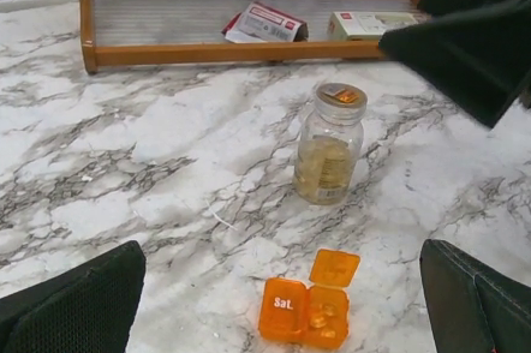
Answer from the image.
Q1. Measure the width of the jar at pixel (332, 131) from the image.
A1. approximately 1.9 in

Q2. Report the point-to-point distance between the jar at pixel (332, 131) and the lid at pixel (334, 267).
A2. approximately 4.2 in

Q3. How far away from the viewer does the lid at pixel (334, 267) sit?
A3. approximately 12.1 in

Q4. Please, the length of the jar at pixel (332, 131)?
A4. approximately 4.1 in

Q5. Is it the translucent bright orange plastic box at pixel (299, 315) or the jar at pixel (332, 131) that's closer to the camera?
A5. the translucent bright orange plastic box

